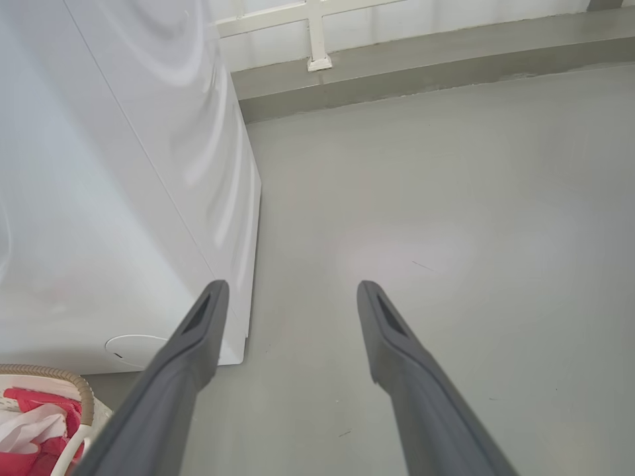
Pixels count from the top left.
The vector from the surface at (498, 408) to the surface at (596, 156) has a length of 23.4 inches.
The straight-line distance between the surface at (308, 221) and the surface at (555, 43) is 34.6 inches.
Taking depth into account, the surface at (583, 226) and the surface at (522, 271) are 6.0 inches apart.
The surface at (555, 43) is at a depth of 38.0 inches.
